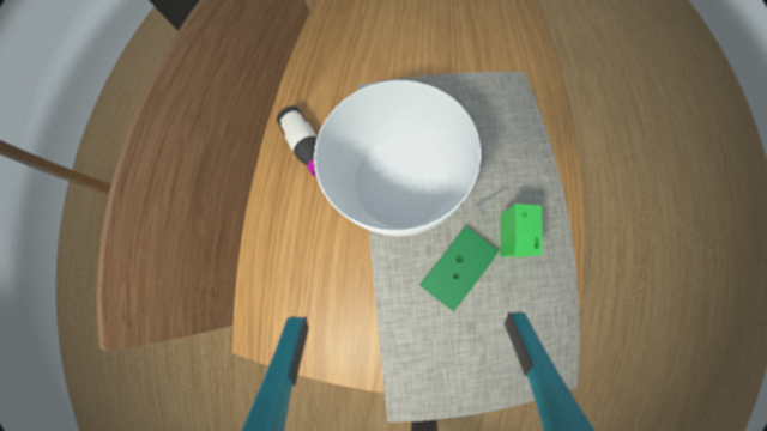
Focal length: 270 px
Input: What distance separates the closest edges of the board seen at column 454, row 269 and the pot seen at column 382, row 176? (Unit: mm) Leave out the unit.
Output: 36
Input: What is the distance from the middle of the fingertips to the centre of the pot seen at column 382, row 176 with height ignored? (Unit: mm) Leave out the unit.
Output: 144
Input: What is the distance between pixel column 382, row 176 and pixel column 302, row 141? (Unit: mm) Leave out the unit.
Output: 129
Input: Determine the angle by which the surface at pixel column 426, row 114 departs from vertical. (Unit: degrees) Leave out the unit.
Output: 9
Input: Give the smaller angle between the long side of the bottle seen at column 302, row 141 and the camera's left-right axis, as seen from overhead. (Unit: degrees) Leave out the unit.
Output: 57
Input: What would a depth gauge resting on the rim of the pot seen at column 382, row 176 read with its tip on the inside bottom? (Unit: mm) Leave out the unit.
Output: 112
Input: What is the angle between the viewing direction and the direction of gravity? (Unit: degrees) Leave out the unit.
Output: 13
